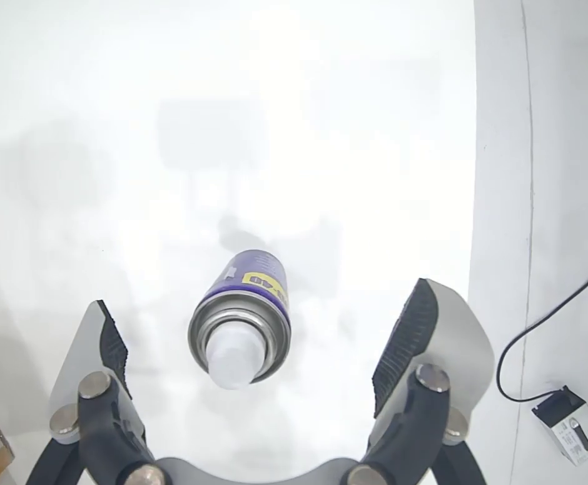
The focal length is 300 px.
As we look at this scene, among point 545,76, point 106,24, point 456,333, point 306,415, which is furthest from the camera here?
point 545,76

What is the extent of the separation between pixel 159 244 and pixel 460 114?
0.705 feet

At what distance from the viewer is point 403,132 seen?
19.6 cm

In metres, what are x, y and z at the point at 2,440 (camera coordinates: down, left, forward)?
(0.190, 0.282, 0.238)

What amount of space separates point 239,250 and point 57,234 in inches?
5.23

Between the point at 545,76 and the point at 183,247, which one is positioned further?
the point at 545,76

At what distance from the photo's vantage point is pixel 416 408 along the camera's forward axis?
66 millimetres

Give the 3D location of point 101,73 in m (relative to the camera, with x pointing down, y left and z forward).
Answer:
(-0.105, 0.121, 0.183)

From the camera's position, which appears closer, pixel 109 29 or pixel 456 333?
pixel 456 333

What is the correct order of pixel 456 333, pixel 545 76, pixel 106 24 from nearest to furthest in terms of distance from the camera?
pixel 456 333
pixel 106 24
pixel 545 76

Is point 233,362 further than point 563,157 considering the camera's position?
No

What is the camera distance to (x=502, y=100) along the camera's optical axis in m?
0.801

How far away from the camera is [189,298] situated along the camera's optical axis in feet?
0.703

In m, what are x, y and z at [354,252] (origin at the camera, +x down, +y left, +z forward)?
(0.010, -0.040, 0.210)

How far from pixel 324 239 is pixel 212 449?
0.681 ft

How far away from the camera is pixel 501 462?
0.925 m

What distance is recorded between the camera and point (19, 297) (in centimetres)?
21.0

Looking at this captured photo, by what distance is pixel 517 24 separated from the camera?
772 millimetres

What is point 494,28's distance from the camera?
77.2 cm

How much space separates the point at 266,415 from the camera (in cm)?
23.5

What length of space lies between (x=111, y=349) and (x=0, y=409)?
278mm

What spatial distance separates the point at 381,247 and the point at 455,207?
5.4 cm

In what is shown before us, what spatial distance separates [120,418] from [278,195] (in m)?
0.156
